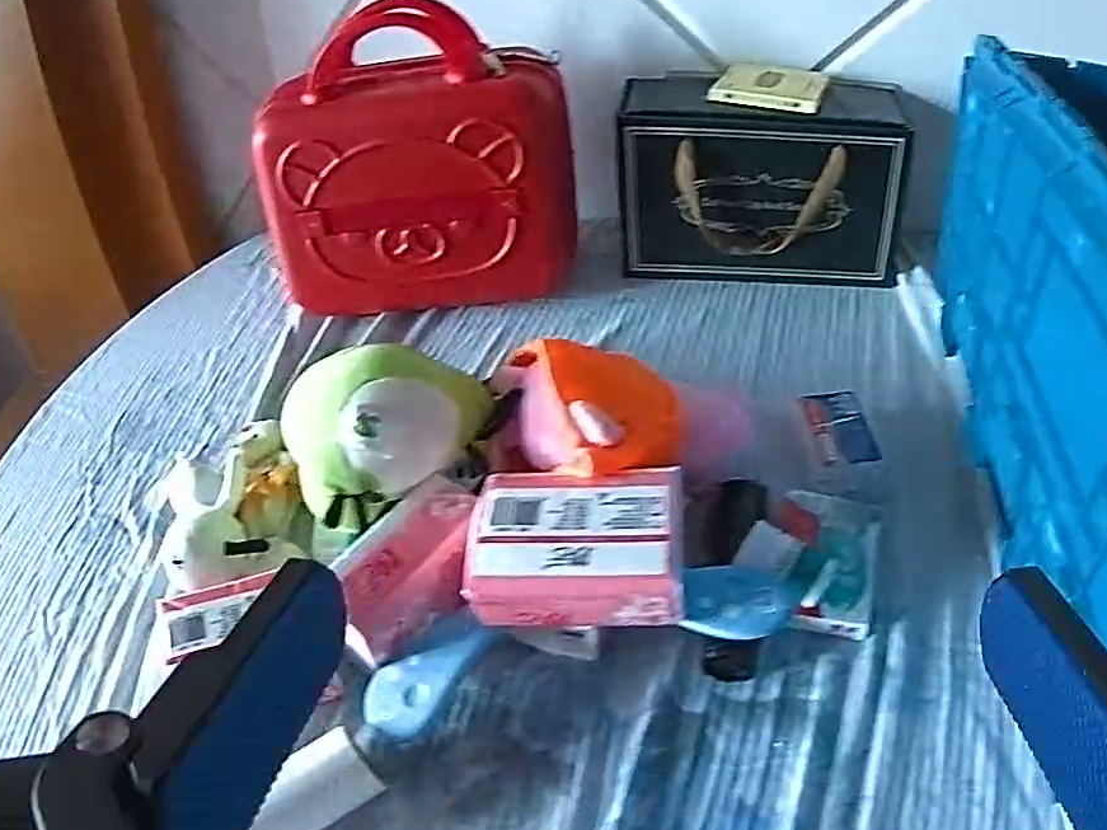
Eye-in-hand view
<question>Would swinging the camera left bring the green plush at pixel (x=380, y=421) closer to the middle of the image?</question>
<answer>yes</answer>
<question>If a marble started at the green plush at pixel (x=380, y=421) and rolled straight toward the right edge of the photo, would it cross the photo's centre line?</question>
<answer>yes</answer>
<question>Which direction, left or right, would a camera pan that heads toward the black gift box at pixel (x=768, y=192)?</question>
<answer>right</answer>
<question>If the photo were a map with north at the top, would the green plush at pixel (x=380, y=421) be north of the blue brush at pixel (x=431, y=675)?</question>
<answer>yes</answer>
